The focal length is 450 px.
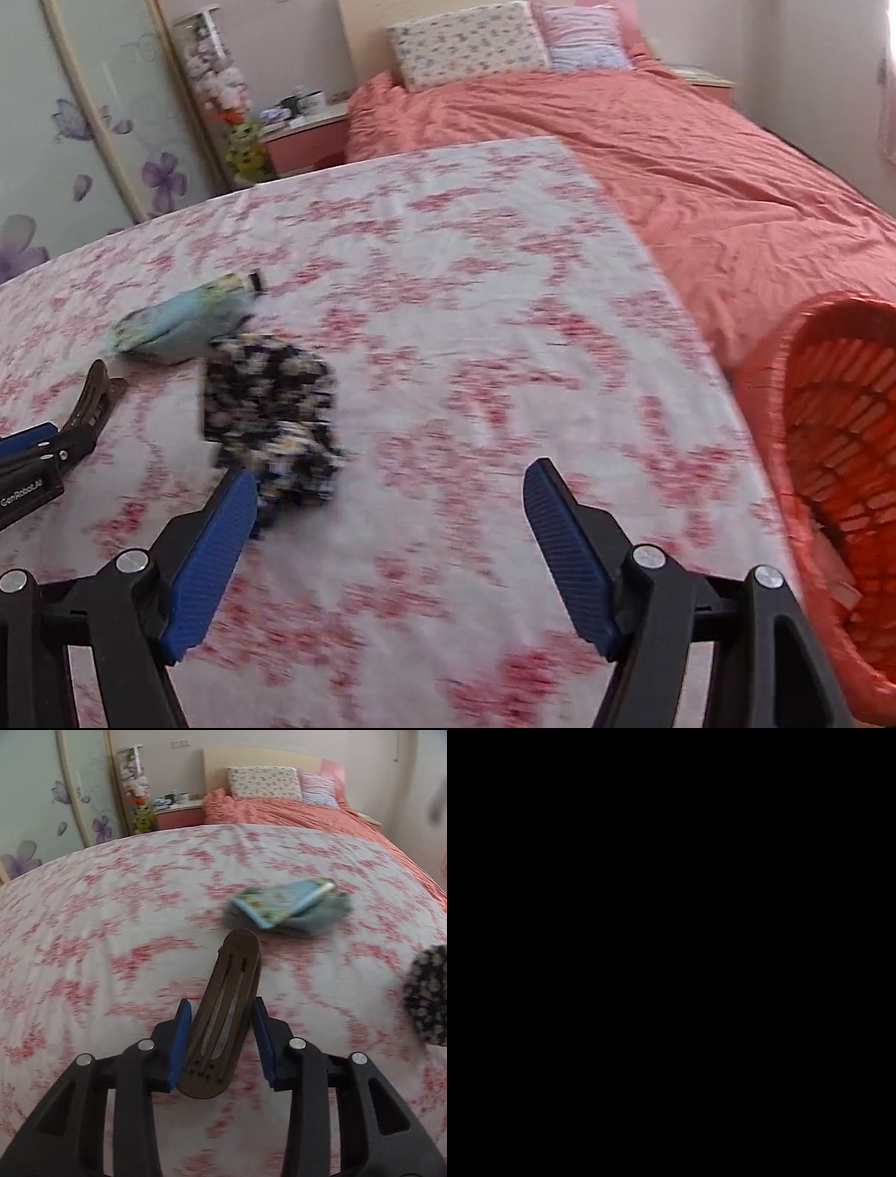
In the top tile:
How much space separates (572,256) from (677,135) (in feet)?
3.916

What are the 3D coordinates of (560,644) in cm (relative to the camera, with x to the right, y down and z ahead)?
(4.0, 9.3, 12.7)

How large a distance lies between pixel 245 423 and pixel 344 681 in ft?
0.333

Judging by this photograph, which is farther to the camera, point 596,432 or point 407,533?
point 596,432

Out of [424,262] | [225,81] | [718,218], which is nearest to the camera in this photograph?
[424,262]

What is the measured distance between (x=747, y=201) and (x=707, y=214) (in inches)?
6.41

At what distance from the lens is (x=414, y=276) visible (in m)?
0.278

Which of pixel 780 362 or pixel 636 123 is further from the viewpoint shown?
pixel 636 123

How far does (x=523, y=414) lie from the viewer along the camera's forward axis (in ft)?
0.644

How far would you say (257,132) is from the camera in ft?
6.050

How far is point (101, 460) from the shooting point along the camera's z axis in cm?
20.1

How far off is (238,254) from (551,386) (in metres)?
0.279

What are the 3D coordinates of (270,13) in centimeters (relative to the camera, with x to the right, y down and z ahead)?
(-80.5, -170.5, 158.0)

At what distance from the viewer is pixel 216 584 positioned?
0.256 feet

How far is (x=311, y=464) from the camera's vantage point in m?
0.154

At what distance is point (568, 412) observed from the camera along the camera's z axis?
193mm

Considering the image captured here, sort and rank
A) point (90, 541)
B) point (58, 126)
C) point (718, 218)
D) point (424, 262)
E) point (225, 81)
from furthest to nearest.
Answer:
point (225, 81) > point (58, 126) > point (718, 218) > point (424, 262) > point (90, 541)

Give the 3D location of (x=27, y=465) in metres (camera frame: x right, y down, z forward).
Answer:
(-0.178, 0.047, 0.127)

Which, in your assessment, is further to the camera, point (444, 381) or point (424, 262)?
point (424, 262)

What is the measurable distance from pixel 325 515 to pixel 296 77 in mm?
2346

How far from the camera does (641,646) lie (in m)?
0.055

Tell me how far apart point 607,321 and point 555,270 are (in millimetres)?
53

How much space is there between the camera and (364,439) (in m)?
0.197
